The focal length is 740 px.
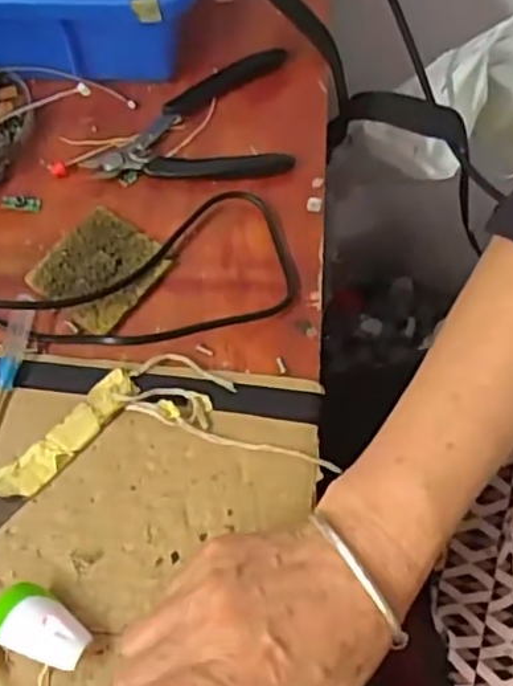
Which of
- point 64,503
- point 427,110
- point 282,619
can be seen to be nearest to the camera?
point 282,619

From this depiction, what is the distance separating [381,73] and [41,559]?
18.64 inches

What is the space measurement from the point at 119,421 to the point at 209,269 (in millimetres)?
104

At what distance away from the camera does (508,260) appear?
343mm

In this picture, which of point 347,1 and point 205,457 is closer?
point 205,457

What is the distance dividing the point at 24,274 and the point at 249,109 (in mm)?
178

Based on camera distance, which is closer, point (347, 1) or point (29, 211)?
point (29, 211)

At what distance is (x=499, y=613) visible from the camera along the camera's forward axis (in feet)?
1.239

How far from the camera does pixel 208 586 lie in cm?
29.7

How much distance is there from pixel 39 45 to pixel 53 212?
0.102 meters

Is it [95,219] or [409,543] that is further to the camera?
[95,219]

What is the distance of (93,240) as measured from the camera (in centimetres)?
42.2

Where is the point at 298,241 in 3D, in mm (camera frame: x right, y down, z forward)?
(23, -58, 434)

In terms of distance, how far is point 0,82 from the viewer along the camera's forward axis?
473 millimetres

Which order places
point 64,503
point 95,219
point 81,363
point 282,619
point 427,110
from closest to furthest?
point 282,619, point 64,503, point 81,363, point 95,219, point 427,110

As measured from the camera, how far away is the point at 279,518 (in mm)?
352

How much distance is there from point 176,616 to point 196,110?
31.3cm

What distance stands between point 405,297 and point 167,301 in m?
0.648

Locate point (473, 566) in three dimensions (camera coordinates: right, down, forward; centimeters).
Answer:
(11.5, 11.9, 39.6)

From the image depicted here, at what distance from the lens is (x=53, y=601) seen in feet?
1.044

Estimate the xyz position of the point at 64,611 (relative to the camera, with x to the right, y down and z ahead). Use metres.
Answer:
(-0.086, 0.120, 0.319)

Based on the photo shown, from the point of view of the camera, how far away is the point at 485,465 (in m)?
0.320

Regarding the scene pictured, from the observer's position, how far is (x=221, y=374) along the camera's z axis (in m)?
0.385
